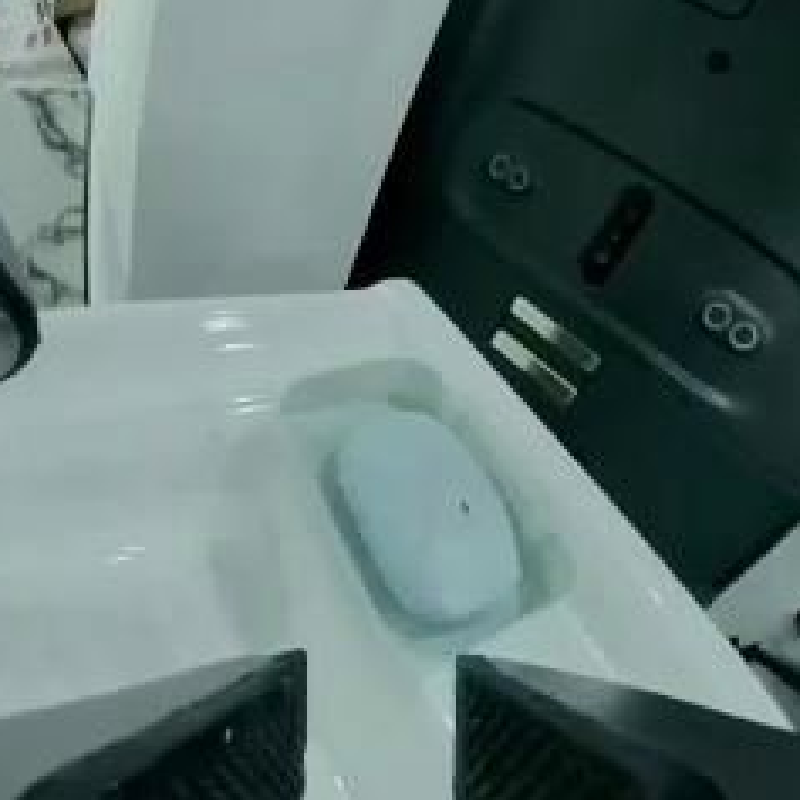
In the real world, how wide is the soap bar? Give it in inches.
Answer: ~2.2 inches
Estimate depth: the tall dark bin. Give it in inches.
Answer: ~10.3 inches
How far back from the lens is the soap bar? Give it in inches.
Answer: ~6.9 inches
